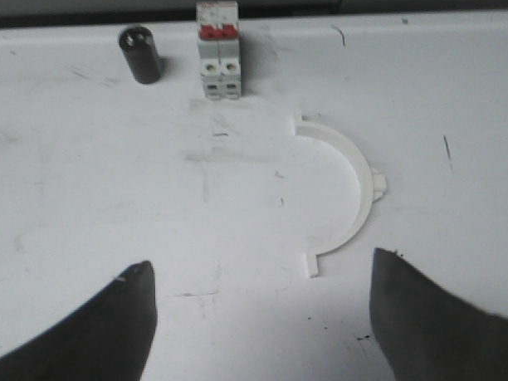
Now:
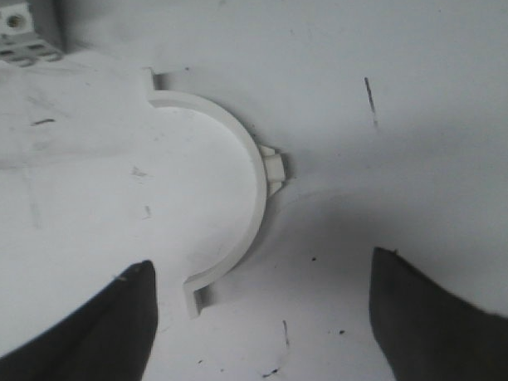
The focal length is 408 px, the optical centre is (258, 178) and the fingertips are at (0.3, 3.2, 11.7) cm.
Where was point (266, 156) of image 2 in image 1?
[374, 173]
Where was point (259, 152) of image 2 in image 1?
[369, 169]
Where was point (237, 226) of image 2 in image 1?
[344, 221]
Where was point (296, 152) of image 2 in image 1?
[392, 177]
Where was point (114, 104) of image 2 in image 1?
[268, 129]
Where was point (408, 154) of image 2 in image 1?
[475, 191]
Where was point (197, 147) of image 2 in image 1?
[321, 164]
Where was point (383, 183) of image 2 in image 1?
[456, 208]
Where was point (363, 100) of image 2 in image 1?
[442, 150]
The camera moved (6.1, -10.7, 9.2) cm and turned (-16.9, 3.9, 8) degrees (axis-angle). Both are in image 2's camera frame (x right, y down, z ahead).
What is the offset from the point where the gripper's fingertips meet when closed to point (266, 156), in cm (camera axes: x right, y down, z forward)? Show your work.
Same point in image 1: (374, 173)
Lens distortion: small
Without the rotation = (374, 173) rotated by (16.9, -3.9, -8) degrees = (339, 35)
Disparity in y = 35 - 156 = -121 px
Pixels from centre = 35 - 178 = -143 px
Depth = (focal length · move down - pixels from centre · move ahead) / disparity = (408 · (-10.7) - (-143) · 9.2) / (-121) = (-4365.6 - (-1315.6)) / (-121) = -3050 / (-121) = 25.2 cm
Right of the camera = (x - centre x) · depth / focal length = (266 - 258) · 25.2 / 408 = 0.5 cm
Down from the camera = (y - centre y) · depth / focal length = (156 - 178) · 25.2 / 408 = -1.4 cm
From the fingertips = (right, down, depth) - fingertips = (0.5, -1.4, 25.2) - (0.3, 3.2, 11.7) = (0.2, -4.6, 13.5) cm
Between the fingers? no
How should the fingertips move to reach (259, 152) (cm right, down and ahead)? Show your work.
Same point in image 1: (369, 169)
Lens distortion: small
Without the rotation = (369, 169) rotated by (16.9, -3.9, -8) degrees = (334, 31)
Disparity in y = 31 - 152 = -121 px
Pixels from centre = 31 - 178 = -147 px
Depth = (focal length · move down - pixels from centre · move ahead) / disparity = (408 · (-10.7) - (-147) · 9.2) / (-121) = (-4365.6 - (-1352.4)) / (-121) = -3013.2 / (-121) = 24.9 cm
Right of the camera = (x - centre x) · depth / focal length = (259 - 258) · 24.9 / 408 = 0.1 cm
Down from the camera = (y - centre y) · depth / focal length = (152 - 178) · 24.9 / 408 = -1.6 cm
From the fingertips = (right, down, depth) - fingertips = (0.1, -1.6, 24.9) - (0.3, 3.2, 11.7) = (-0.2, -4.8, 13.2) cm
Between the fingers? no
